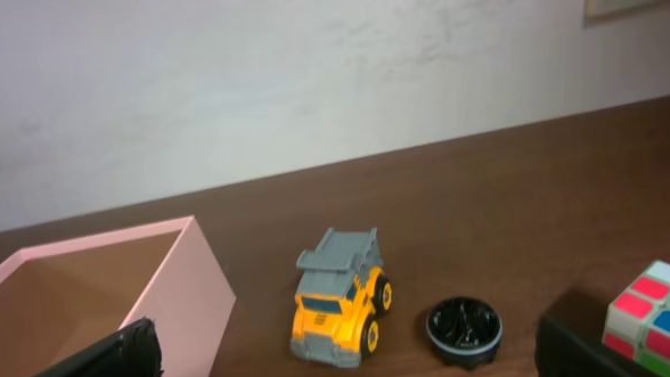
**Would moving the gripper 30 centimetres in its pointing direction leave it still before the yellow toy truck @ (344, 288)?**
no

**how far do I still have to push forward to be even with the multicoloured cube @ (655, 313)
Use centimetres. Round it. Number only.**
9

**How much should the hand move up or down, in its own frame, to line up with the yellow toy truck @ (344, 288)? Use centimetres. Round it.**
down: 9

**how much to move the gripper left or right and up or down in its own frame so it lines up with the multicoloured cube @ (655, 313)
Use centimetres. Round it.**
right: 17 / down: 7

